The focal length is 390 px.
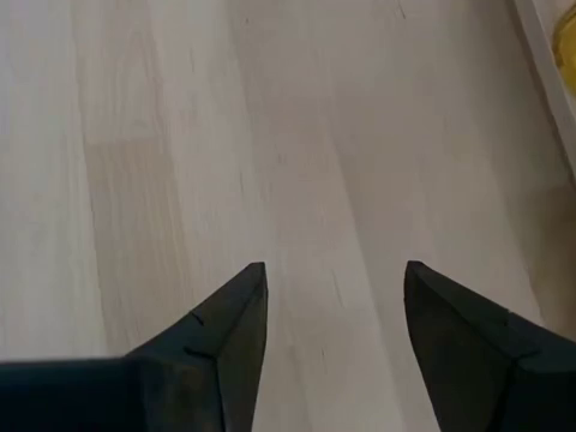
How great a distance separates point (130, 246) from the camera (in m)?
0.21

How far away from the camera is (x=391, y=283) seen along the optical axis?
0.21 metres

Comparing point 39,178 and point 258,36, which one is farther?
point 258,36

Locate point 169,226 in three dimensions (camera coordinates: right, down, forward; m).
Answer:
(-0.064, 0.006, 0.214)

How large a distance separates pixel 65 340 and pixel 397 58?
0.25m

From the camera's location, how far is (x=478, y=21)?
25.7 cm

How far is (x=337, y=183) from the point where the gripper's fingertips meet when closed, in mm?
124

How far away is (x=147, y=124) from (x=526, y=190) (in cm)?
23.0

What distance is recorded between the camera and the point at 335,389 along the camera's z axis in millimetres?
201

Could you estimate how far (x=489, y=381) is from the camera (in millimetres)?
66

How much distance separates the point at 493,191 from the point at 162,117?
202 mm

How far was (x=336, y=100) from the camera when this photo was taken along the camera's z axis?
0.779ft

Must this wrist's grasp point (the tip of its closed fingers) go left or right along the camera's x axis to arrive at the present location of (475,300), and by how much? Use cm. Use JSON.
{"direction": "right", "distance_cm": 2.5}

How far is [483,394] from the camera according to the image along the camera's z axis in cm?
6.7

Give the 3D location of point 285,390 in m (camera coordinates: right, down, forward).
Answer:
(-0.001, 0.090, 0.199)

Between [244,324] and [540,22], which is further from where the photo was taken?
[540,22]

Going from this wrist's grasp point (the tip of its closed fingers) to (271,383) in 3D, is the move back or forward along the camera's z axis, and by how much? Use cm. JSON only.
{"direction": "forward", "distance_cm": 9.1}

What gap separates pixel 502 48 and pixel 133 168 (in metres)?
0.25

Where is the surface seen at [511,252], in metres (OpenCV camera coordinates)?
(0.131, 0.021, 0.223)

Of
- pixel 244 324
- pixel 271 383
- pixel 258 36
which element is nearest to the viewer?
pixel 244 324

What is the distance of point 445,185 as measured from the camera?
22.9 centimetres

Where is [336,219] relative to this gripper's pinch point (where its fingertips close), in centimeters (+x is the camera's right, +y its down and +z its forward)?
(1.4, -1.7, 11.2)

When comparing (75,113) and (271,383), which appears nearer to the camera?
(271,383)

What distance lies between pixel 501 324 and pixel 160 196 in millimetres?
187

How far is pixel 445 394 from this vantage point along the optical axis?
0.267 feet

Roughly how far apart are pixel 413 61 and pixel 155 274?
0.20 metres

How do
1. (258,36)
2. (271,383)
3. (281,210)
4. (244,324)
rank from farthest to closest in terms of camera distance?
1. (258,36)
2. (281,210)
3. (271,383)
4. (244,324)
